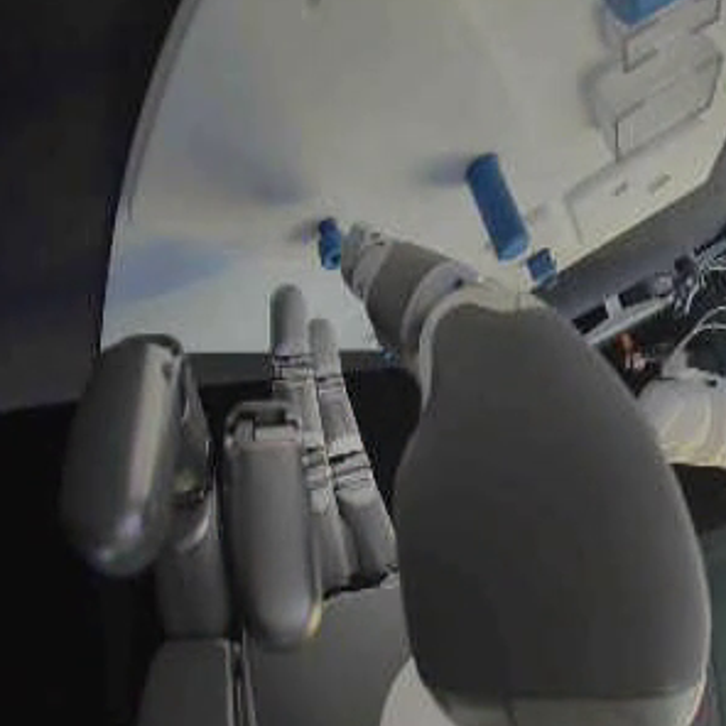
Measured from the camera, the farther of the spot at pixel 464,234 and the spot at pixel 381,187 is the spot at pixel 464,234.
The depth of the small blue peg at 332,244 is 0.14 meters.
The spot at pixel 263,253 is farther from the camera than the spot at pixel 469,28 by 0.07 meters.
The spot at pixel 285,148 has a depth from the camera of 0.11 meters.
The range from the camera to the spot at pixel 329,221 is 0.15 meters.
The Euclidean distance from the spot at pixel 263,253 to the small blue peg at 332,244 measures 0.04 meters.
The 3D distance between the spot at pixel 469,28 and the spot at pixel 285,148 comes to 0.07 meters.
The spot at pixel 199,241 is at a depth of 0.13 meters.
